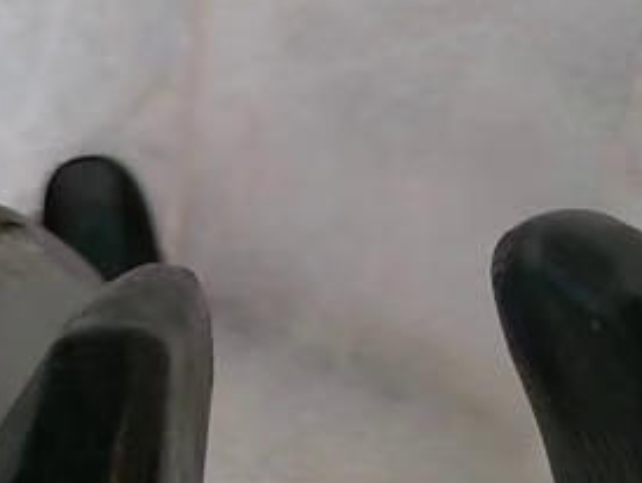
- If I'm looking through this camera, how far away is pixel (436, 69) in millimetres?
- 598 millimeters
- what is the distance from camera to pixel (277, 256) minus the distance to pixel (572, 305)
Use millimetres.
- 526 millimeters
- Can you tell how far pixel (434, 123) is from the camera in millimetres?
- 603 millimeters
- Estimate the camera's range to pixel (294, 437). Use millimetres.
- 628 millimeters
